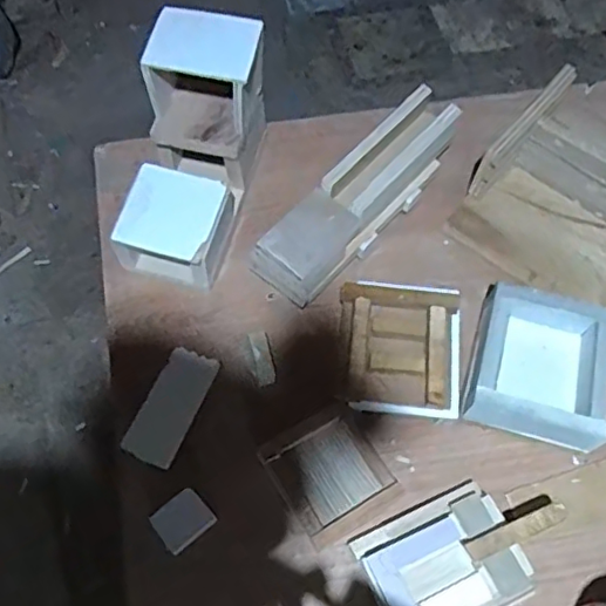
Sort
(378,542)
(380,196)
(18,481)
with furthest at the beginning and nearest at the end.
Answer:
(18,481) > (380,196) > (378,542)

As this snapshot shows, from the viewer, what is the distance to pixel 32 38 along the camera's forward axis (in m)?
1.88

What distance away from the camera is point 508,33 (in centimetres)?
197.8

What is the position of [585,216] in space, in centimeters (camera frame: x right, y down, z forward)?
(33.8, -10.3, 81.6)

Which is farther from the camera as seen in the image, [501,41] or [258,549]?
[501,41]

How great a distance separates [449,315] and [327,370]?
0.474 ft

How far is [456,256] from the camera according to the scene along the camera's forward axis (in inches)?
31.12

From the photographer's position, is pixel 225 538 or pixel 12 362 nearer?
pixel 225 538

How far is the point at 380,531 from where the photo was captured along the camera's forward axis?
63.0 cm

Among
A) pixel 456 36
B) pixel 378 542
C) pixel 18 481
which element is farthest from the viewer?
pixel 456 36

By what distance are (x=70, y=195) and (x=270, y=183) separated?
96.5cm

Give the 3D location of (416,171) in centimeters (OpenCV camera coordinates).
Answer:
(13.1, -15.1, 78.5)

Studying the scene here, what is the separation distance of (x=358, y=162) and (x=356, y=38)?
133.9 cm

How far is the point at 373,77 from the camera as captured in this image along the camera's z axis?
6.176 ft

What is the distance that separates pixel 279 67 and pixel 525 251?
3.880ft

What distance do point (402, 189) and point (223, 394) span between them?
0.31 m

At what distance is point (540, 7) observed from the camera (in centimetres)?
197.2

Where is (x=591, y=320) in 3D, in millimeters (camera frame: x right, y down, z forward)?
(304, 20, 713)

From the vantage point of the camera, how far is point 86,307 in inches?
59.24

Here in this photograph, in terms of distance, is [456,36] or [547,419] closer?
[547,419]

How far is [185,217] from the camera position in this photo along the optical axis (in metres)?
0.70

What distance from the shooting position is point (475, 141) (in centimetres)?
90.5

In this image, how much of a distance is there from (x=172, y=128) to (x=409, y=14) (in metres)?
1.48
